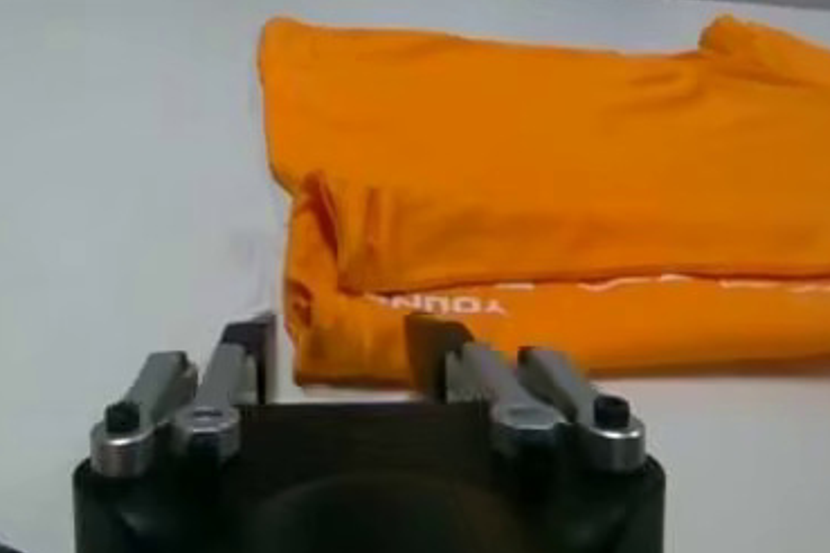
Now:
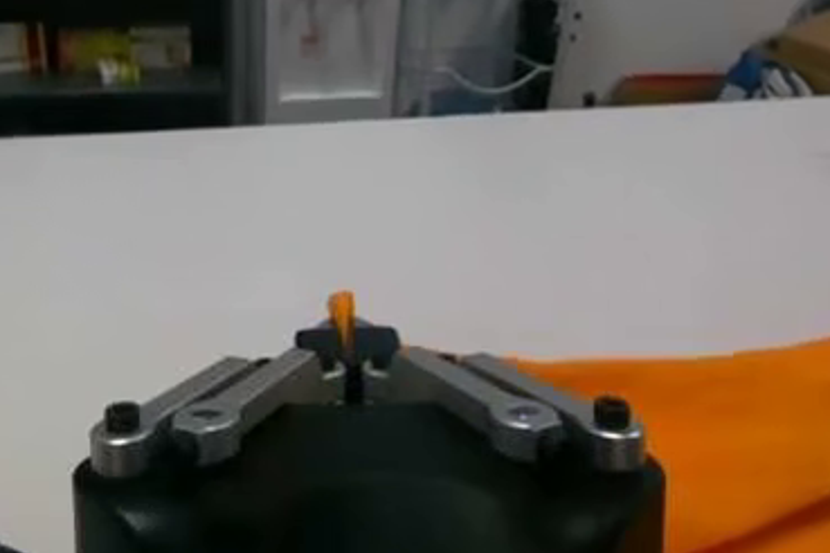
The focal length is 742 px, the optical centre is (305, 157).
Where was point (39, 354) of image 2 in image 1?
[119, 73]
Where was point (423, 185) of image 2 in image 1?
[483, 22]
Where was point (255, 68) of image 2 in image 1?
out of view
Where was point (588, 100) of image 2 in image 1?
hidden
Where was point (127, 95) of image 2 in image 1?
out of view
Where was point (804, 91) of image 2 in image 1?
out of view
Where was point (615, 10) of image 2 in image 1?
out of view
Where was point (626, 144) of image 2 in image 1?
[691, 23]
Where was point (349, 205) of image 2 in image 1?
[410, 25]
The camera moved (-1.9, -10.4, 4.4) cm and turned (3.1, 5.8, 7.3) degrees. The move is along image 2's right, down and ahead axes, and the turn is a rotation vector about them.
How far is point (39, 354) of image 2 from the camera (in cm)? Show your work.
In image 1: (119, 73)
Lens distortion: small
With the camera's turn undone = (119, 73) rotated by (-3.1, -5.8, -7.3) degrees = (31, 141)
Parallax in y = 141 - 354 = -213 px
Pixels from centre = 141 - 157 = -16 px
Depth = (focal length * move down - pixels from centre * move ahead) / parallax = (742 * (-10.4) - (-16) * 4.4) / (-213) = (-7716.8 - (-70.4)) / (-213) = -7646.4 / (-213) = 35.9 cm
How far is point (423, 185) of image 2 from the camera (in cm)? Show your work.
In image 1: (483, 22)
Lens distortion: small
With the camera's turn undone = (483, 22) rotated by (-3.1, -5.8, -7.3) degrees = (389, 49)
Parallax in y = 49 - 185 = -136 px
Pixels from centre = 49 - 157 = -108 px
Depth = (focal length * move down - pixels from centre * move ahead) / parallax = (742 * (-10.4) - (-108) * 4.4) / (-136) = (-7716.8 - (-475.2)) / (-136) = -7241.6 / (-136) = 53.2 cm
